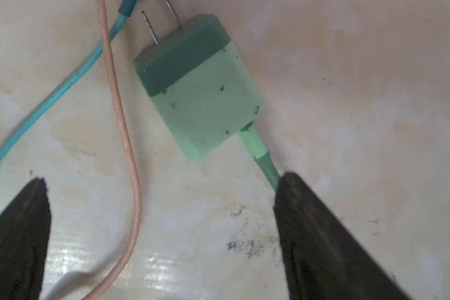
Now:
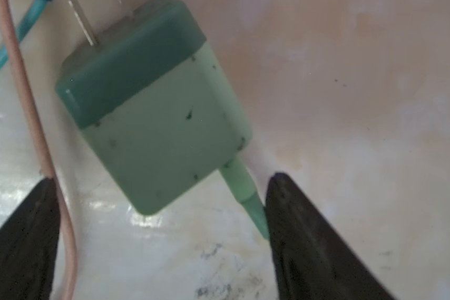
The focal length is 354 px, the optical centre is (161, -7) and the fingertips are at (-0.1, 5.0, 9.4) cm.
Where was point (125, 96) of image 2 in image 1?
[180, 75]
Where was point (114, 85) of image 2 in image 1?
[174, 66]
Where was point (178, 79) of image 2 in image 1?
[214, 64]
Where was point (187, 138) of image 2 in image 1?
[220, 104]
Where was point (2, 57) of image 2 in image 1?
[99, 51]
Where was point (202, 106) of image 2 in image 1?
[230, 83]
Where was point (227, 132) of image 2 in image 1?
[247, 101]
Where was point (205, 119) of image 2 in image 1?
[232, 91]
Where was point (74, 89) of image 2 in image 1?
[147, 70]
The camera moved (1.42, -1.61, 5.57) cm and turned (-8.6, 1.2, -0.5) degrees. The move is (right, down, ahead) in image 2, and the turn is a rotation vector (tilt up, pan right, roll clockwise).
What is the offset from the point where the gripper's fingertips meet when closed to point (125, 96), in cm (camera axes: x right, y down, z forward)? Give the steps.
In image 1: (180, 75)
Lens distortion: small
With the camera's turn undone = (180, 75) rotated by (8.6, -1.2, 0.5) degrees = (172, 21)
Shift in y = 21 - 96 = -75 px
Pixels from centre = 21 - (-7) = 28 px
Depth = (focal length × move down - pixels from centre × move ahead) / shift = (354 × (-1.61) - 28 × 5.57) / (-75) = (-569.94 - 155.96) / (-75) = -725.9 / (-75) = 9.7 cm
Right of the camera = (x - centre x) × depth / focal length = (125 - 161) × 9.7 / 354 = -1.0 cm
Down from the camera = (y - centre y) × depth / focal length = (96 - (-7)) × 9.7 / 354 = 2.8 cm
From the fingertips = (right, down, depth) - fingertips = (-1.0, 2.8, 9.7) - (-0.1, 5.0, 9.4) = (-0.9, -2.2, 0.3) cm
Between the fingers? no
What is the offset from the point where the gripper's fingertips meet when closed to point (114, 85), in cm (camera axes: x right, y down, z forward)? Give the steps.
In image 1: (174, 66)
Lens distortion: small
With the camera's turn undone = (174, 66) rotated by (8.6, -1.2, 0.5) degrees = (166, 12)
Shift in y = 12 - 85 = -73 px
Pixels from centre = 12 - (-7) = 19 px
Depth = (focal length × move down - pixels from centre × move ahead) / shift = (354 × (-1.61) - 19 × 5.57) / (-73) = (-569.94 - 105.83) / (-73) = -675.77 / (-73) = 9.3 cm
Right of the camera = (x - centre x) × depth / focal length = (114 - 161) × 9.3 / 354 = -1.2 cm
Down from the camera = (y - centre y) × depth / focal length = (85 - (-7)) × 9.3 / 354 = 2.4 cm
From the fingertips = (right, down, depth) - fingertips = (-1.2, 2.4, 9.3) - (-0.1, 5.0, 9.4) = (-1.1, -2.6, -0.1) cm
Between the fingers? no
